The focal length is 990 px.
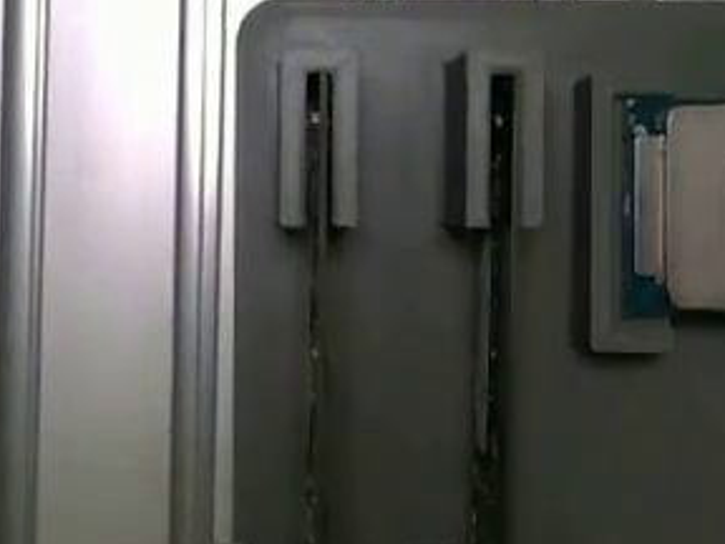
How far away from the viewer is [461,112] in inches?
7.82

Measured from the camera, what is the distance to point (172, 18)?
0.216 m

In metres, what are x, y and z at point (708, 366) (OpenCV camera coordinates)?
(0.074, 0.020, 0.225)

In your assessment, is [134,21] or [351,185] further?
[134,21]

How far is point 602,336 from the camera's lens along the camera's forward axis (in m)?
0.212

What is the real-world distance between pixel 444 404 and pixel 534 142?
0.199 feet

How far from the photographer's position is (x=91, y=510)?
0.723 feet

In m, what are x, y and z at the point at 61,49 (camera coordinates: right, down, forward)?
(-0.067, -0.050, 0.214)

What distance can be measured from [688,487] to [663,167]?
71mm

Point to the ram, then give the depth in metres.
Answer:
(318,343), 0.213 metres

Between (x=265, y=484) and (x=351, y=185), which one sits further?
(x=265, y=484)

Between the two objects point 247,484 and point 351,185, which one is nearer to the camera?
point 351,185

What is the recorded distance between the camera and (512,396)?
22.1 cm

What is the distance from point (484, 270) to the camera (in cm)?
21.2

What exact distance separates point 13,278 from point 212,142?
5.5cm

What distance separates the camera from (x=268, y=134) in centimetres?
21.2

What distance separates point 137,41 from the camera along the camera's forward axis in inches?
8.49

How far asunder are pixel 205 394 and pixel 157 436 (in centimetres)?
1.4
